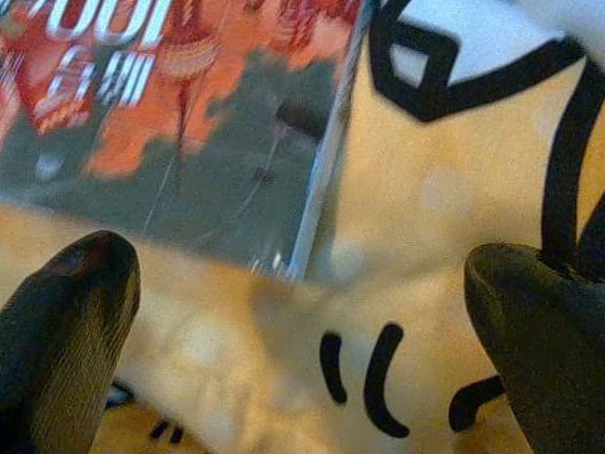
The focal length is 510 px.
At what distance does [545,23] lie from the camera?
96 millimetres

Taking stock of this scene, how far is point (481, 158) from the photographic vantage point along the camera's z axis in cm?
10.4

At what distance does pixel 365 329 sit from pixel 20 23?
0.13 metres

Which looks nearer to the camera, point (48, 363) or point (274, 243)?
point (48, 363)

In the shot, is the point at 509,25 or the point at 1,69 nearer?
the point at 509,25

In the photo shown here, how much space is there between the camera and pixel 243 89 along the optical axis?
4.63 inches

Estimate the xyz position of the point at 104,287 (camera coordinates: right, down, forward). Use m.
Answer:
(-0.033, 0.010, 0.081)

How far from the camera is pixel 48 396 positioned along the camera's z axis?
61mm

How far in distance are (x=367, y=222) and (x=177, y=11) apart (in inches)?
2.87

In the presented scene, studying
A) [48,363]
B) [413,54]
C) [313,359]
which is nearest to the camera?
[48,363]

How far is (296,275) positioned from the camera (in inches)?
4.34

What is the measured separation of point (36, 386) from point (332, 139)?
0.08m

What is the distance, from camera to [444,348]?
115mm

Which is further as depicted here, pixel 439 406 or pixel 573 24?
pixel 439 406

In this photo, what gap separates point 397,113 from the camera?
0.11 metres

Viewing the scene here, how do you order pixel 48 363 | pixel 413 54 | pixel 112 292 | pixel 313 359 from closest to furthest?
1. pixel 48 363
2. pixel 112 292
3. pixel 413 54
4. pixel 313 359

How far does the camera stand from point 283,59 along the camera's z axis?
0.381 ft

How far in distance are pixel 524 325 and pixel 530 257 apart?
1.4 centimetres

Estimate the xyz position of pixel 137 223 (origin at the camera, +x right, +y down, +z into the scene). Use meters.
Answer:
(-0.040, -0.001, 0.119)

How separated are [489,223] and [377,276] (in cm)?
2.7

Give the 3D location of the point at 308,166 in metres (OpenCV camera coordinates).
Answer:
(0.001, -0.014, 0.112)

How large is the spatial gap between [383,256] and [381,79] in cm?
3.9

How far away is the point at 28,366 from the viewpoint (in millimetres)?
59
